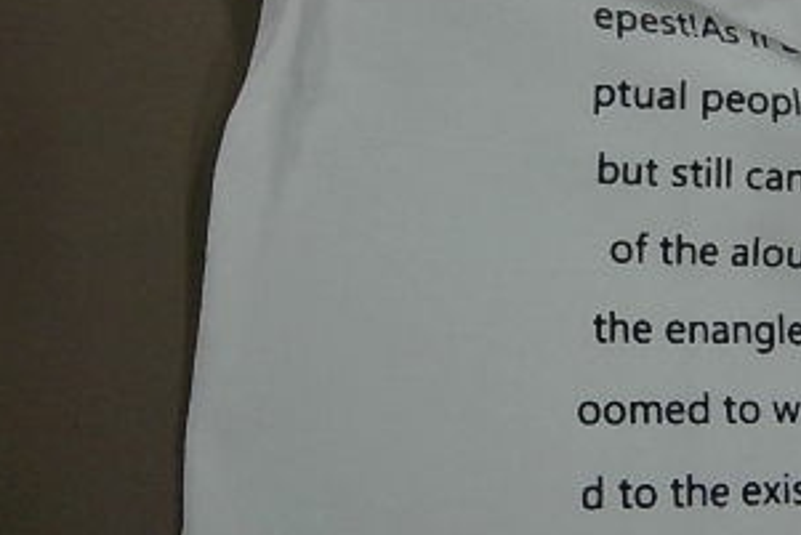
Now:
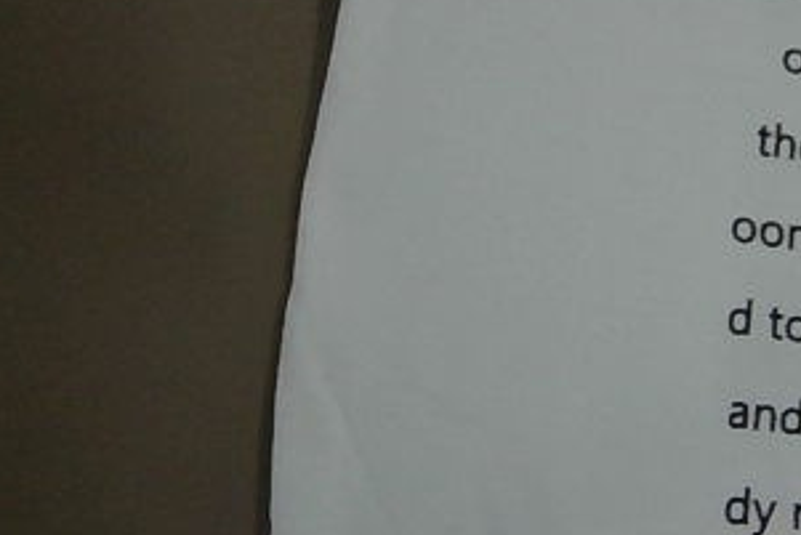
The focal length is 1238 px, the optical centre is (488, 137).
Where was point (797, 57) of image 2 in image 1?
[623, 248]
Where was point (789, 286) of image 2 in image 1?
[634, 458]
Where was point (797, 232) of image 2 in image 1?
[637, 408]
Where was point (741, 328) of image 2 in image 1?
[594, 503]
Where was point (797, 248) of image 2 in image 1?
[638, 422]
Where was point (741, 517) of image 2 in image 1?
out of view
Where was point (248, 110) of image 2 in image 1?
[130, 368]
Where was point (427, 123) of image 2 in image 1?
[293, 358]
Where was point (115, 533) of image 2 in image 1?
out of view
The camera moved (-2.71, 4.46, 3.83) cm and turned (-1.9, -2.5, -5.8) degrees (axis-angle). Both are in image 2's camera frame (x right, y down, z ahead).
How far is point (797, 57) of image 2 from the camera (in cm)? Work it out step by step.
Match in image 1: (623, 248)
Lens distortion: small
With the camera's turn undone = (623, 248) rotated by (1.9, 2.5, 5.8) degrees = (668, 223)
Parallax in y = 223 - 57 = 166 px
Pixels from centre = 223 - 137 = 86 px
Depth = (focal length * move down - pixels from centre * move ahead) / parallax = (1238 * 4.46 - 86 * 3.83) / 166 = (5521.48 - 329.38) / 166 = 5192.1 / 166 = 31.3 cm
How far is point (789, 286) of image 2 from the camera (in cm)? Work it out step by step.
Match in image 1: (634, 458)
Lens distortion: small
With the camera's turn undone = (634, 458) rotated by (1.9, 2.5, 5.8) degrees = (656, 432)
Parallax in y = 432 - 286 = 146 px
Pixels from centre = 432 - 137 = 295 px
Depth = (focal length * move down - pixels from centre * move ahead) / parallax = (1238 * 4.46 - 295 * 3.83) / 146 = (5521.48 - 1129.85) / 146 = 4391.63 / 146 = 30.1 cm
